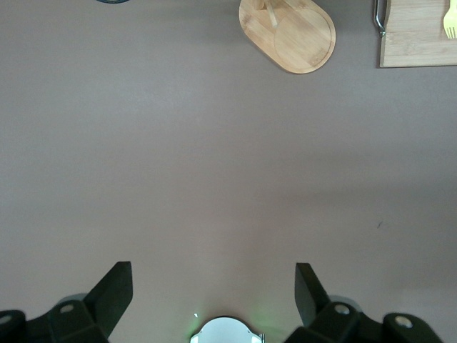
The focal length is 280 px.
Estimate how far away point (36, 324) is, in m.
0.103
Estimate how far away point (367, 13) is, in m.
0.570
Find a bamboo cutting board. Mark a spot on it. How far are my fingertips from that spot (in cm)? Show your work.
Where the fingertips would meet: at (213, 279), depth: about 16.4 cm
Bamboo cutting board: at (300, 43), depth: about 57.8 cm
Forward = object depth - fingertip depth = 57.8 - 16.4 = 41.4 cm
Right of the fingertips: about 15.8 cm
Down from the fingertips: about -33.8 cm
Total distance = sqrt(forward^2 + right^2 + down^2) = sqrt(41.4^2 + 15.8^2 + (-33.8)^2) = 55.7 cm
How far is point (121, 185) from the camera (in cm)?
66.6
